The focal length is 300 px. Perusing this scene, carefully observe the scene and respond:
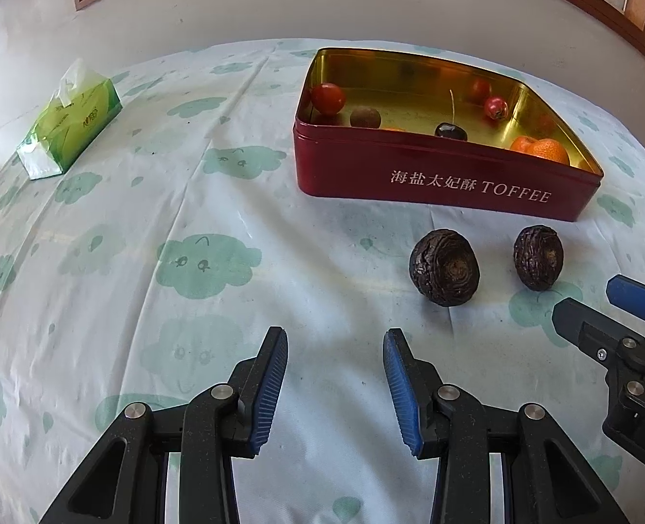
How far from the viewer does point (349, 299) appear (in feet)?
0.48

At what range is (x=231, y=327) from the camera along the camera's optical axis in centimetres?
14.0

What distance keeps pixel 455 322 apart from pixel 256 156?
181 millimetres

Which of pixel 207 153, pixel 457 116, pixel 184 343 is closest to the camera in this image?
pixel 184 343

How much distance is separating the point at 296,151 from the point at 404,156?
0.209 ft

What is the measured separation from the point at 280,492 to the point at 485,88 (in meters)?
0.39

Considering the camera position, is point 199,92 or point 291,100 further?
point 199,92

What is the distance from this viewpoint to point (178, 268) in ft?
0.52

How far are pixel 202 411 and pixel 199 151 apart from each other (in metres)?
0.21

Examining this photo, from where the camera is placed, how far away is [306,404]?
4.71 inches

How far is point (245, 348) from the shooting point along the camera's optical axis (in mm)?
134

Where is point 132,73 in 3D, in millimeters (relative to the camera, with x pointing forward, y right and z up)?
(393, -364, 351)

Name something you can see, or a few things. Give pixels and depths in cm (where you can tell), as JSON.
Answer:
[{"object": "green tissue box", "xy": [71, 126]}, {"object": "tin", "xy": [429, 182], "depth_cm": 17.1}]

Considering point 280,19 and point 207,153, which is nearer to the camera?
point 207,153

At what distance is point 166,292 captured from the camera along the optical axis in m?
0.15

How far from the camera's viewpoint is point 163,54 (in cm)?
52.1

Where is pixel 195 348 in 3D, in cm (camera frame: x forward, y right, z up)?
(13.3, -6.3, -4.2)

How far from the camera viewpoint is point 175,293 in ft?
0.49
